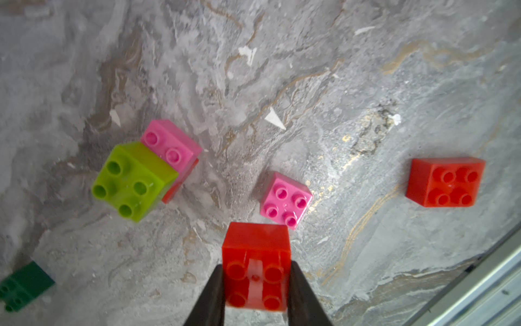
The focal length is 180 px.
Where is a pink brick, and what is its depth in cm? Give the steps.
Pixel: (285, 203)
Edges: (266, 192), (305, 210)
Size in pixels = √((305 - 266)² + (210 - 192)²) = 43 px
Real size ≈ 3.2 cm
Depth = focal length × real size / size in pixels = 180 × 3.2 / 43 = 13.4 cm
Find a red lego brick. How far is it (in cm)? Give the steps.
Pixel: (256, 246)
Edges: (222, 264), (290, 268)
Size in pixels = √((290 - 222)² + (268 - 264)²) = 68 px
Real size ≈ 3.0 cm
Depth = focal length × real size / size in pixels = 180 × 3.0 / 68 = 7.9 cm
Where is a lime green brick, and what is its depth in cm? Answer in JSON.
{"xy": [134, 179], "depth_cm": 10.0}
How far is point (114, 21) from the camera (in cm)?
13.3
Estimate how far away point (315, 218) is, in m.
0.162
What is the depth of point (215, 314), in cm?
6.8
